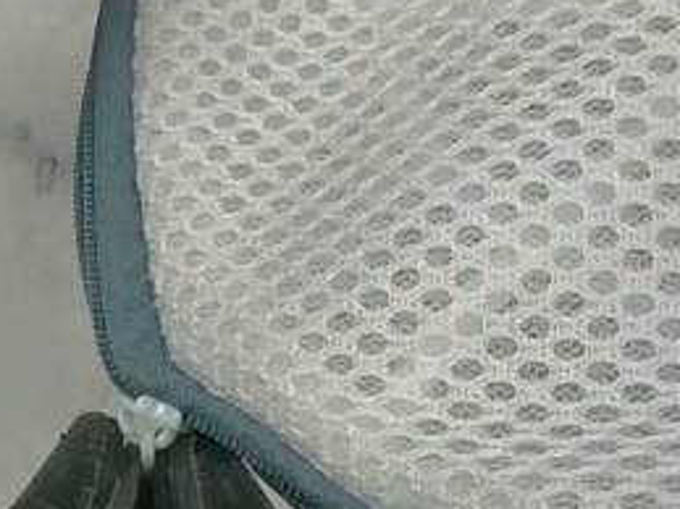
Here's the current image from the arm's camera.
### Between the point at [266, 14] and the point at [332, 436], what's closest to the camera?
The point at [332, 436] is nearer the lens.

### does the point at [468, 35] exceed 40 centimeters in distance from the camera
Yes or no?
no

### How far into the scene is the point at [318, 195], counting from the camera?
The camera is 14.7 centimeters from the point at [318, 195].

### What's the distance to the point at [40, 127] from the camera position?
The camera is 30.9 centimeters from the point at [40, 127].

